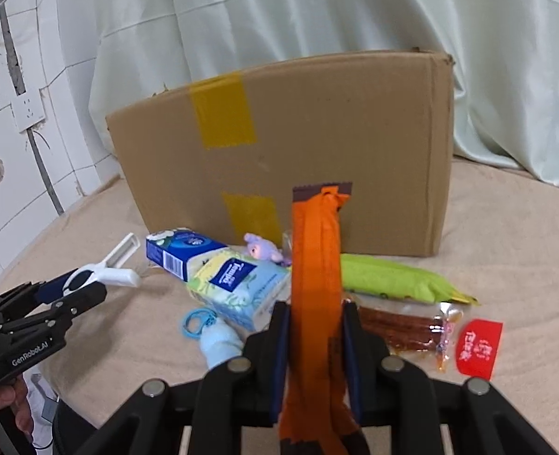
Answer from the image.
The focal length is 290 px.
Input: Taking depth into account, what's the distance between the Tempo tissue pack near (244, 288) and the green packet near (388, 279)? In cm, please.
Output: 10.2 cm
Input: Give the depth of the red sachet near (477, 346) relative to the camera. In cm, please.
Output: 13.5 cm
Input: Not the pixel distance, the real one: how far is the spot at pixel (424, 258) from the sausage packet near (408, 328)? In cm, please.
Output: 8.0 cm
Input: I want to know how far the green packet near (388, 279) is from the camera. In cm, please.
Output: 18.4 cm
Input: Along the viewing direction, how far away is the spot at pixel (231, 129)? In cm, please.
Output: 21.0 cm
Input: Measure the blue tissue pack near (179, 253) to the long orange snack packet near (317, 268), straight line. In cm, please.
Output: 15.5 cm
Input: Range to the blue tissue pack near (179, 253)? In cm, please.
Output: 23.3 cm
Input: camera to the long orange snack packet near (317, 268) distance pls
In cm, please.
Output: 11.6 cm
